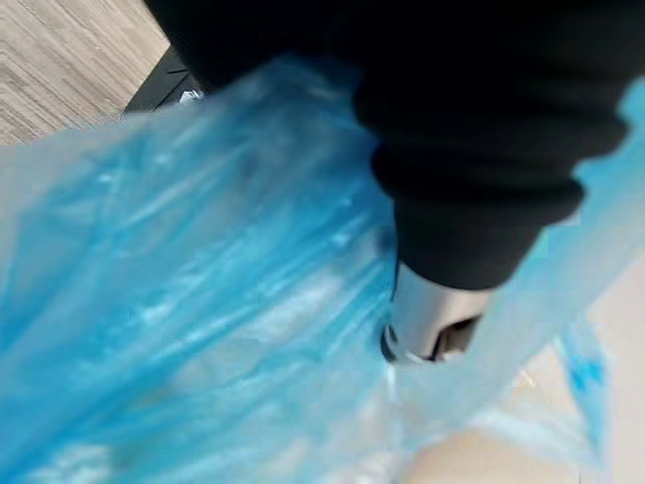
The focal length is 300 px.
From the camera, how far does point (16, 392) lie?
7.75 inches

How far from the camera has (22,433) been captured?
199mm

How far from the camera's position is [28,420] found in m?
0.200

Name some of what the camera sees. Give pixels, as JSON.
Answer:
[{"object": "bag", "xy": [192, 304]}]
